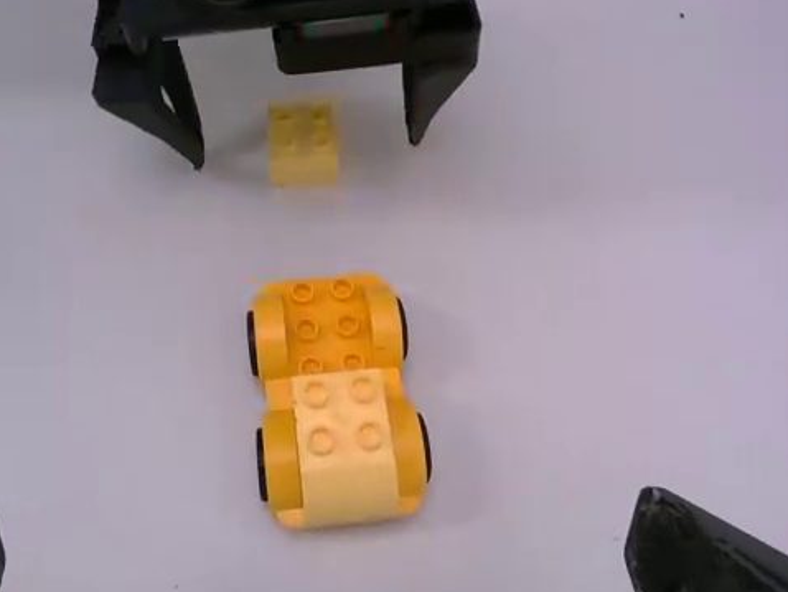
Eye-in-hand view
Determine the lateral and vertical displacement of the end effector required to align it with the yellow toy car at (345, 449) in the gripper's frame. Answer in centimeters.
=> It's 1.0 centimeters to the right and 6.6 centimeters down.
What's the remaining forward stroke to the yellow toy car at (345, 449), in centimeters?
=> 9.8 centimeters ahead.
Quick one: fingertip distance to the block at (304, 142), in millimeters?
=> roughly 225 millimeters
